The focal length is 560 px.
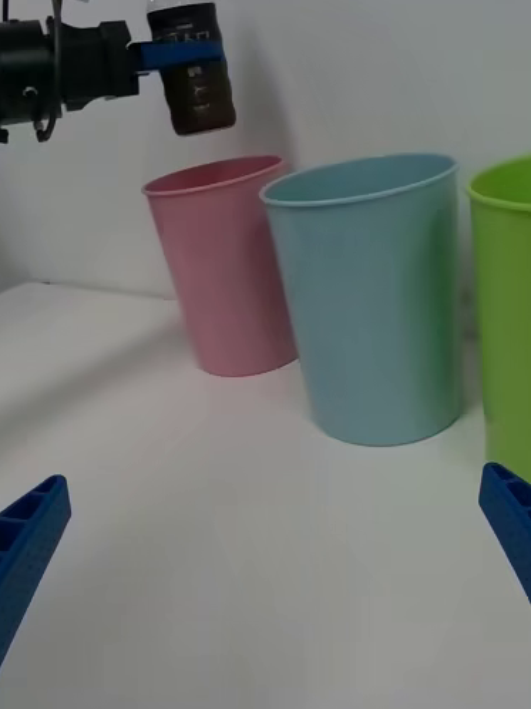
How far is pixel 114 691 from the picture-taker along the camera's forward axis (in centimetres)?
32.5

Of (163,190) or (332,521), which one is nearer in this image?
(332,521)

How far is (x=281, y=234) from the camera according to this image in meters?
0.413

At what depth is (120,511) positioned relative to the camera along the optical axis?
45.3 centimetres

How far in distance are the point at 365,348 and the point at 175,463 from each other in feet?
0.657

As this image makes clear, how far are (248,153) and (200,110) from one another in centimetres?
17.8

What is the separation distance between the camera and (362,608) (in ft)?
1.130

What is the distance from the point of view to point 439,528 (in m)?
0.385

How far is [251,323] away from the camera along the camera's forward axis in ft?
1.920

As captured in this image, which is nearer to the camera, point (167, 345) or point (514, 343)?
point (514, 343)

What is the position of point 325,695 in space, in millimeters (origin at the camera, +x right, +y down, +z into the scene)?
(32, 182, 305)

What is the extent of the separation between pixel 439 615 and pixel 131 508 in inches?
9.60

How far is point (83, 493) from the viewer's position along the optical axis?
47.9 centimetres

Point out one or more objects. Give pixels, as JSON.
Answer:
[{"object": "small clear plastic PET bottle", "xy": [190, 39]}]

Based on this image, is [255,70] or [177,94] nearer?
[177,94]

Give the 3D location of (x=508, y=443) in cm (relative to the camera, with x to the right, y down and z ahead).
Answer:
(16.2, 5.9, 37.3)

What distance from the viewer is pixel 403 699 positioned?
0.297m

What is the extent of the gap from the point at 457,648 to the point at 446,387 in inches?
8.13
